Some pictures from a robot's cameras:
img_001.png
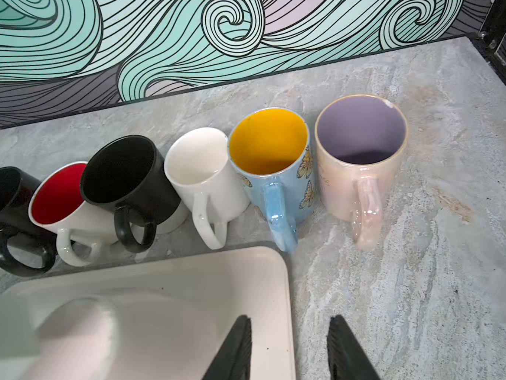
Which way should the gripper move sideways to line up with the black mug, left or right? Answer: Left
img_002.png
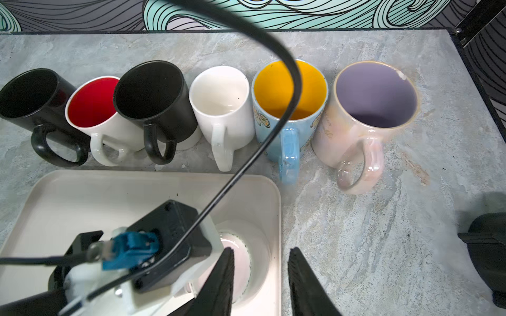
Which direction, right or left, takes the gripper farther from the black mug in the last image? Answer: Right
